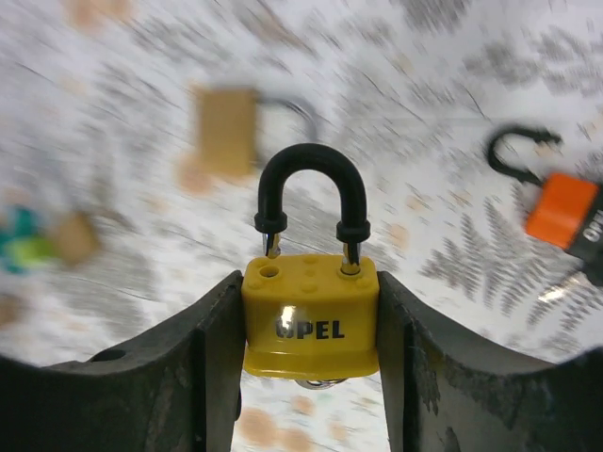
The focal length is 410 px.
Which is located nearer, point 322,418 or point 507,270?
point 507,270

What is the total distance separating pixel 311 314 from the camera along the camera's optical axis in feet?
0.412

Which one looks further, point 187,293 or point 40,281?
point 40,281

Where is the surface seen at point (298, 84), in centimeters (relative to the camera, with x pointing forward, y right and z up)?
(30.7, -0.2, 10.7)

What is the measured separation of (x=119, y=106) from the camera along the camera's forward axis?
37.1cm

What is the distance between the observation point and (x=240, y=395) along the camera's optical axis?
0.375 meters

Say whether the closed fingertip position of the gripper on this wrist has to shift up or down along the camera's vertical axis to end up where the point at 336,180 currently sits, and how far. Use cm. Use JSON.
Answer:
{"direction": "up", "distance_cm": 3.4}

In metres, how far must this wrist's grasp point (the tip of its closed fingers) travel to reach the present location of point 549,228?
0.178

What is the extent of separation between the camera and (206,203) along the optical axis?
35.4cm

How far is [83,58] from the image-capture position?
37.6 centimetres

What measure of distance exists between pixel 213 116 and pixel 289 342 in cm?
23.3

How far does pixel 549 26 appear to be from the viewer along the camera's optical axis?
0.801ft

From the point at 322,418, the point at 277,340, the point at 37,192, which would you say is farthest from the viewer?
the point at 37,192

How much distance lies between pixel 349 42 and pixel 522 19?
0.111 meters

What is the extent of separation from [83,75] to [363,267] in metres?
0.364

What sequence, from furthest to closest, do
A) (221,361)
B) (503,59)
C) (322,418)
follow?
(322,418), (503,59), (221,361)

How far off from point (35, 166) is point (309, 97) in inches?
11.90

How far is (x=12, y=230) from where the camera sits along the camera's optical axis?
0.444 m

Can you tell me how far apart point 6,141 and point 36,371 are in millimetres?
491

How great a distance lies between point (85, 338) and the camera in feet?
1.434

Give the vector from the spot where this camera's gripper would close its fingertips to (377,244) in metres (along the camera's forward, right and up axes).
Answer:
(0.156, 0.054, 0.006)

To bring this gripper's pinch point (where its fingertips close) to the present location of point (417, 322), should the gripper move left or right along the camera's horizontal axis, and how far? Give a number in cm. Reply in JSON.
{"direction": "right", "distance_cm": 2.3}

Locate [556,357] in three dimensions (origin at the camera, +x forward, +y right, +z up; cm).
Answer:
(27.3, 17.6, -9.1)

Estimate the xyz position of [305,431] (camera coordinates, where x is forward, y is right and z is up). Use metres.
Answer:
(0.356, 0.004, -0.182)

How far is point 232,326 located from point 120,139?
12.55 inches

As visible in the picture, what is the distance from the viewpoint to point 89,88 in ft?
1.243

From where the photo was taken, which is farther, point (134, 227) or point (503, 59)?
point (134, 227)
